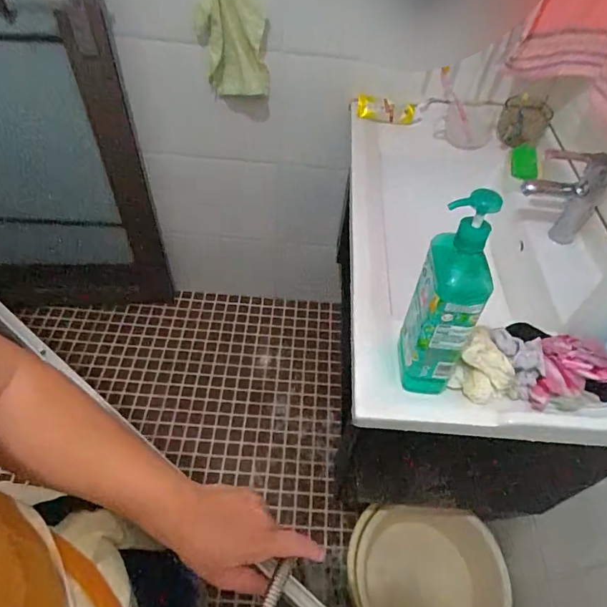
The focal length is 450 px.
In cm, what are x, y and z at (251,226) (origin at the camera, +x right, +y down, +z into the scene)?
(-18.3, -27.3, 159.1)

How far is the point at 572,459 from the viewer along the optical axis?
3.687 ft

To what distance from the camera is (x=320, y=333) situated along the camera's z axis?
1655 mm

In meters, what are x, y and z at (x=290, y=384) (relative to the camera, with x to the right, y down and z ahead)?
(-0.042, 0.269, 1.535)

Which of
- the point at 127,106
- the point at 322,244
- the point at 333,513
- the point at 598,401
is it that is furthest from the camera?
the point at 322,244

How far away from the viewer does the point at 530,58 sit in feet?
2.883

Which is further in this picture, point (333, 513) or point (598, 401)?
point (333, 513)

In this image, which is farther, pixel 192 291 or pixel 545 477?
pixel 192 291

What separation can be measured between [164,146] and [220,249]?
16.47 inches

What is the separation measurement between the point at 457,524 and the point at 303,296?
35.69 inches

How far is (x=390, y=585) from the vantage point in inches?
45.42

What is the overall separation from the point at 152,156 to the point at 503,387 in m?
1.242

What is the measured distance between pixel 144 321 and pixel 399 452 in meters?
0.982

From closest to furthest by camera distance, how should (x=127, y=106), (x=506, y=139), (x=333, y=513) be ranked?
(x=506, y=139) < (x=127, y=106) < (x=333, y=513)

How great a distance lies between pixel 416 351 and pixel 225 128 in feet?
3.030

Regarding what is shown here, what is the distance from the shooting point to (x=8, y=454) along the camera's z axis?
1.186 ft

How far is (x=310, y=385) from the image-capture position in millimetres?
1529

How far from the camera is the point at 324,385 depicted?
1510mm

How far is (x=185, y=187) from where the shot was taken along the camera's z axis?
1.475m

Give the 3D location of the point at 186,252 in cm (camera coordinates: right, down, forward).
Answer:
(-43.3, -19.1, 167.6)

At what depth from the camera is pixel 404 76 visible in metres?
1.052

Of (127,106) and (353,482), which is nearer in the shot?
(127,106)

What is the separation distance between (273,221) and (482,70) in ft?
2.582
